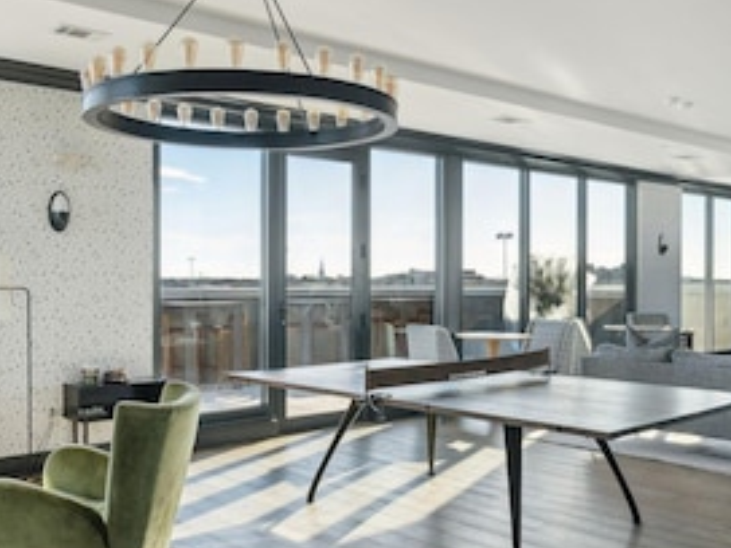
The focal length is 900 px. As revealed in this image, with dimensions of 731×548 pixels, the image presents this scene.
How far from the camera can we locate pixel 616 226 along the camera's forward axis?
11039 mm

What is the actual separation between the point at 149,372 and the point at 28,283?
3.61 ft

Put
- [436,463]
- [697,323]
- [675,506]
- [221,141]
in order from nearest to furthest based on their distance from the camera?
[221,141]
[675,506]
[436,463]
[697,323]

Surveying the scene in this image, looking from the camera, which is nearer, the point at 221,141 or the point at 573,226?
the point at 221,141

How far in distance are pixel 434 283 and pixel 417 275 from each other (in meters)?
0.23

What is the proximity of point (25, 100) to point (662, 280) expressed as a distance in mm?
8367

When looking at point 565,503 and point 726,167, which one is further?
point 726,167

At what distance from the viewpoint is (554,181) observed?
1009 cm

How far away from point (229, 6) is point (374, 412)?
4.20 m

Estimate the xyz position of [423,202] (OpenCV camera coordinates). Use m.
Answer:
(0.56, -0.69, 8.72)

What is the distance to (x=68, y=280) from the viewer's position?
6.20 m

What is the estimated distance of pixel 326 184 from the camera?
7.89 meters

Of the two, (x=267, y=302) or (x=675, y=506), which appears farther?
(x=267, y=302)

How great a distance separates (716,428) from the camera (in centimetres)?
636

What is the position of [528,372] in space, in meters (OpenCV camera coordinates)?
(1.11, 0.67, 6.12)

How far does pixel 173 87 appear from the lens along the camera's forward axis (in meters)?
3.31

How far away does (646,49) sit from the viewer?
19.5 feet

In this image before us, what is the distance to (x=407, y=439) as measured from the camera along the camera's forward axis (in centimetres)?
727

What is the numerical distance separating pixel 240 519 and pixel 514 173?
18.8ft

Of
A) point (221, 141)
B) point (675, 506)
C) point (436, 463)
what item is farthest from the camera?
point (436, 463)

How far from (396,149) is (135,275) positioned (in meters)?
2.94

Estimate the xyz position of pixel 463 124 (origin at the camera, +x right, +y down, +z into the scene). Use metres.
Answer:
(0.88, -1.33, 8.05)

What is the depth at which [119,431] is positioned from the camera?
11.2 feet
